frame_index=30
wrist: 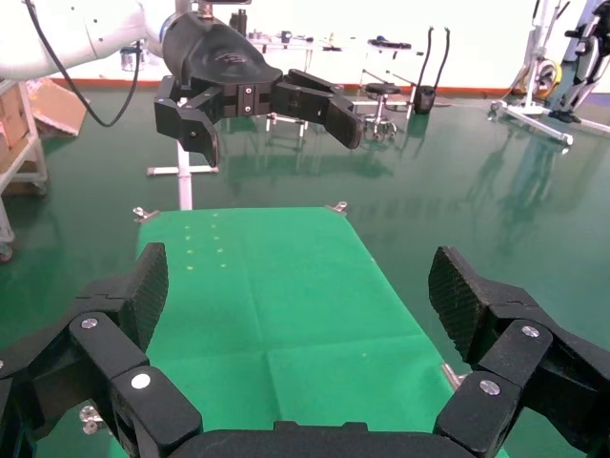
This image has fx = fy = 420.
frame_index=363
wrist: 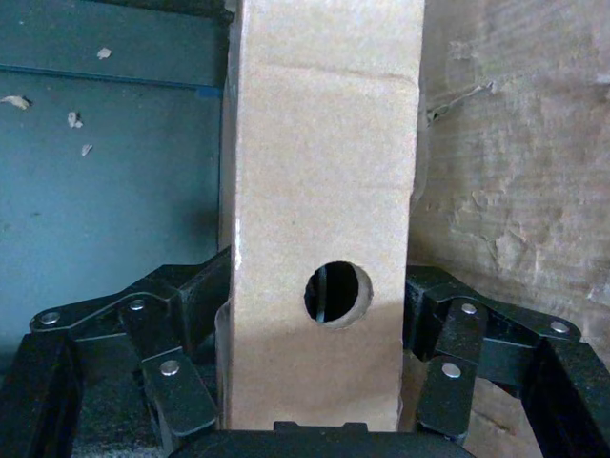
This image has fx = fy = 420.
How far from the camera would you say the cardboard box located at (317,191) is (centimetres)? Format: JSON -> {"estimate_cm": 11.7}
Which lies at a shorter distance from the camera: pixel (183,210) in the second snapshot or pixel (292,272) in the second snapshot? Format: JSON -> {"estimate": "pixel (292,272) in the second snapshot"}
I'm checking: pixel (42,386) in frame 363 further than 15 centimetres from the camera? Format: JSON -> {"estimate": false}
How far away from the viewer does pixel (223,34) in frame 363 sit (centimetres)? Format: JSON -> {"estimate_cm": 26.1}
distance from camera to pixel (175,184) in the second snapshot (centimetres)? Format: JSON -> {"estimate_cm": 27.8}
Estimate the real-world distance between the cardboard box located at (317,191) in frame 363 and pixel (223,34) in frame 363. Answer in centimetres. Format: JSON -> {"estimate_cm": 19.2}
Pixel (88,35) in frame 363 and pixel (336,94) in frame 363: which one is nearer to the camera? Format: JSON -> {"estimate": "pixel (336,94) in frame 363"}
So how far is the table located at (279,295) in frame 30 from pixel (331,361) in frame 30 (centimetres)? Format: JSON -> {"estimate_cm": 22.4}
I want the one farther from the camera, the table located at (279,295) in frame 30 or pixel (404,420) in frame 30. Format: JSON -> {"estimate": "table located at (279,295) in frame 30"}
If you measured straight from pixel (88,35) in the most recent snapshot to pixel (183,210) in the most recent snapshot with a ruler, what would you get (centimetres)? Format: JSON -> {"estimate_cm": 11.9}
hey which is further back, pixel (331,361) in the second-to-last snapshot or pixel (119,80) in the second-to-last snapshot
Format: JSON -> {"estimate": "pixel (119,80) in the second-to-last snapshot"}
